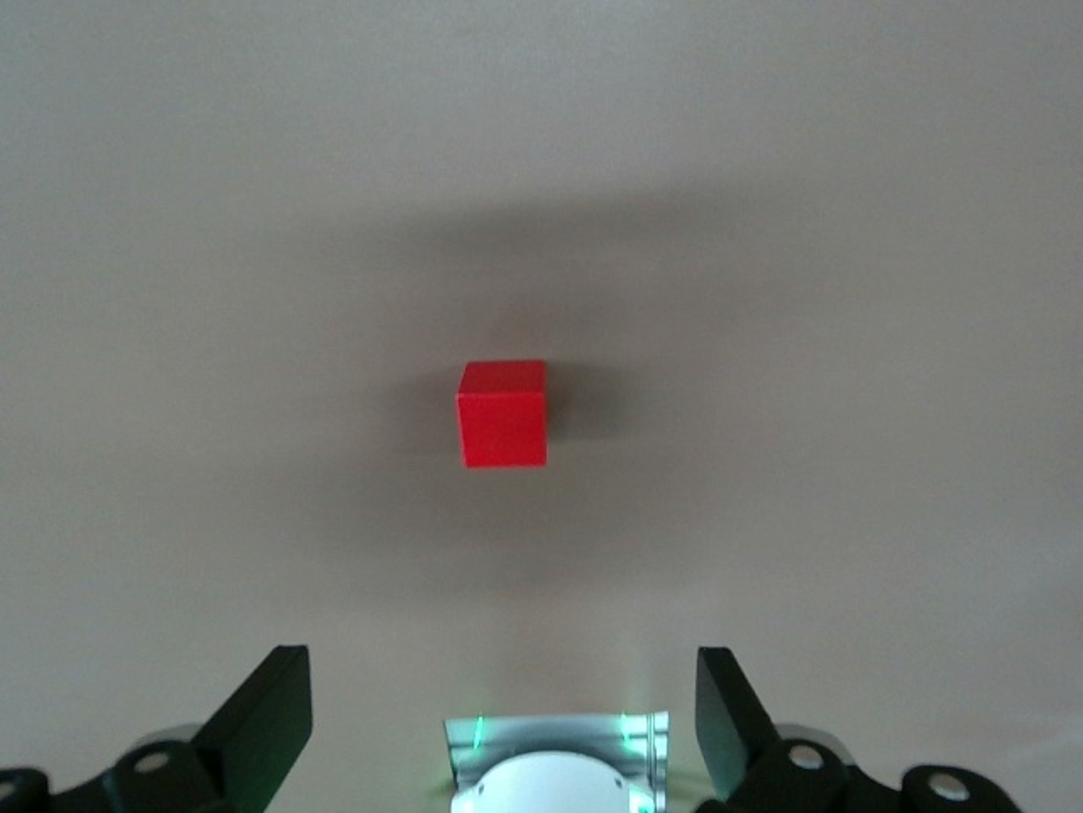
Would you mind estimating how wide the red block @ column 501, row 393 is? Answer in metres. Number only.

0.049

